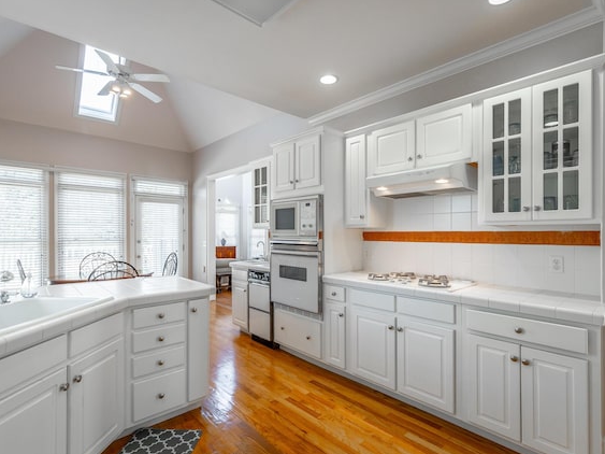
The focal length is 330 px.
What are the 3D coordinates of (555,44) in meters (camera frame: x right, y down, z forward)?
(1.72, -1.24, 2.29)

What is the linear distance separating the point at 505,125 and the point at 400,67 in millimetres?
1004

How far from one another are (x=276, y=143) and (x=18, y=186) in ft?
13.0

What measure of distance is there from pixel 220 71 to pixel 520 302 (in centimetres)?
277

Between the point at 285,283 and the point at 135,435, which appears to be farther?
the point at 285,283

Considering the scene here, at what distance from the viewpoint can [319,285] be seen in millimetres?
3107

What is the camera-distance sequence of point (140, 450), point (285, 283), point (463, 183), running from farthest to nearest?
point (285, 283)
point (463, 183)
point (140, 450)

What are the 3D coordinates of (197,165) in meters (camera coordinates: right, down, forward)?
(-2.09, -1.22, 6.35)

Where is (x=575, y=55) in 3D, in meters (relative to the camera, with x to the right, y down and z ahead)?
(1.79, -1.13, 2.22)

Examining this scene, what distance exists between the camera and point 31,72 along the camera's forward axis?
14.3 feet

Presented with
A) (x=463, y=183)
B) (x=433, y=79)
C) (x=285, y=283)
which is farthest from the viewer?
(x=285, y=283)

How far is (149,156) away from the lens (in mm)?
5956

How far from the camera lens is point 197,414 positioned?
7.74 feet

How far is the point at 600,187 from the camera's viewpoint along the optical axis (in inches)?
75.5

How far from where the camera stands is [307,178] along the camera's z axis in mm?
3302

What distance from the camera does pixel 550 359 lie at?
6.10ft

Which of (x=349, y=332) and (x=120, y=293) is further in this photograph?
(x=349, y=332)

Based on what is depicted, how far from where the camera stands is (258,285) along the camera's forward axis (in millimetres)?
3853

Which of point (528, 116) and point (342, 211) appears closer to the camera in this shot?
point (528, 116)

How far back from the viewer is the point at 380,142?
2.94 meters

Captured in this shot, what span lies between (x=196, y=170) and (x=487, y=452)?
5973 mm

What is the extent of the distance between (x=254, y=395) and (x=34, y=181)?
464 cm

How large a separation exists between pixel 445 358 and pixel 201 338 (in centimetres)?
172
